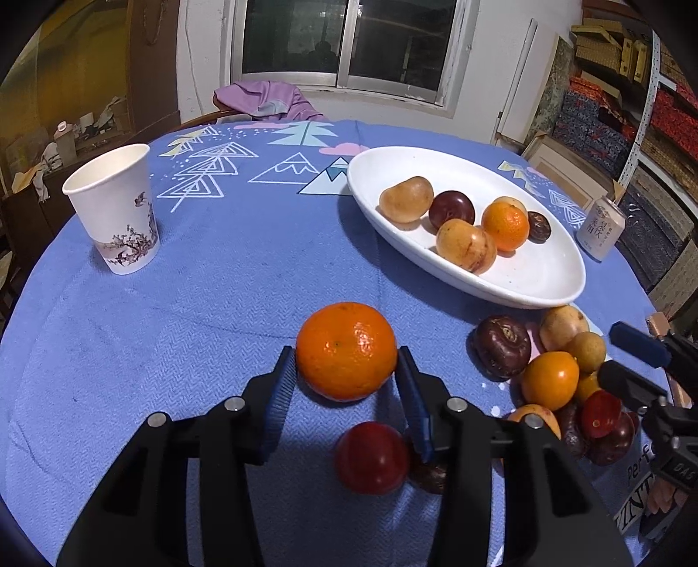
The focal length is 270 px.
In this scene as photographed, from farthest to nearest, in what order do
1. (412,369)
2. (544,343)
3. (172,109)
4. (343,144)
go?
(172,109), (343,144), (544,343), (412,369)

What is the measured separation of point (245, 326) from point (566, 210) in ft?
1.85

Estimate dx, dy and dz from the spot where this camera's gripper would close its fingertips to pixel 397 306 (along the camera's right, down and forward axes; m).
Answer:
(0.034, -0.022, 0.040)

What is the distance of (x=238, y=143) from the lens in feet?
1.11

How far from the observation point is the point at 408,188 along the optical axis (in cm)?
19.2

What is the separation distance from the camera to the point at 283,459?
0.10 meters

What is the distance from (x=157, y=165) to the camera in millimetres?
285

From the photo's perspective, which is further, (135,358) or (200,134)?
(200,134)

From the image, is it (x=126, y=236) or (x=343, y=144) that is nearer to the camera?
(x=126, y=236)

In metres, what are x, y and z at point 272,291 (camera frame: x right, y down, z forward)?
(-0.046, 0.002, 0.167)

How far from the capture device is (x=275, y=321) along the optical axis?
15.2 cm

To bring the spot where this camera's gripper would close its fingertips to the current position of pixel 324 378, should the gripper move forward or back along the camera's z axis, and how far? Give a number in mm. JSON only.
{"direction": "back", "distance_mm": 25}

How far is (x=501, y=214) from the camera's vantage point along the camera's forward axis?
7.79 inches

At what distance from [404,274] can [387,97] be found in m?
1.29

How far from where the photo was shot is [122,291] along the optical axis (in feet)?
0.48

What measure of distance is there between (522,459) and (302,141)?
418 millimetres

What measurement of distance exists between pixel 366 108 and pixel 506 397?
1.35 meters

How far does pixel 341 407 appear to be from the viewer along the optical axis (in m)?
0.12

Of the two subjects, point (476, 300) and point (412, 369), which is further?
point (476, 300)

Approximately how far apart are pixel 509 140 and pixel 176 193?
1638 mm

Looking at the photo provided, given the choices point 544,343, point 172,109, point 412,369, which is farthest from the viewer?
point 172,109

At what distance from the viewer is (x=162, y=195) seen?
0.773ft

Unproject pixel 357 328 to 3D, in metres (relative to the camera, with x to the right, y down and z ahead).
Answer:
(0.005, 0.017, 0.109)

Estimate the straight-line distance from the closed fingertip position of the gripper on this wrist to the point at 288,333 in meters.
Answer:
0.04

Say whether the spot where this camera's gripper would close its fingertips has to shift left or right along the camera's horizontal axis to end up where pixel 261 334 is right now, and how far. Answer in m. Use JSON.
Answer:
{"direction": "left", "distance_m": 0.047}

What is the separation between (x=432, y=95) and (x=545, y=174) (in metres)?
0.74

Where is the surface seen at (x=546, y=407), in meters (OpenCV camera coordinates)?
(0.115, 0.068, 0.109)
